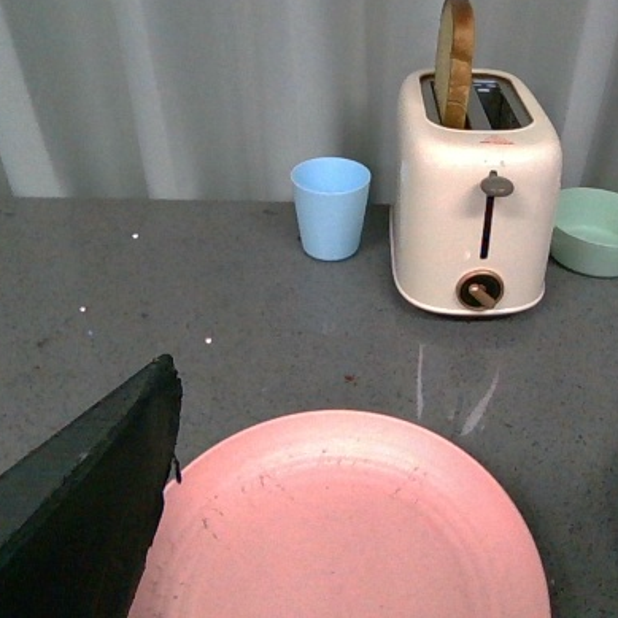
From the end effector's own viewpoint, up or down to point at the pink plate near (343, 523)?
down
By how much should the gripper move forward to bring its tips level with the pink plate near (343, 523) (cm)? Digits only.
16.7
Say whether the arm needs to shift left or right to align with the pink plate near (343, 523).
left
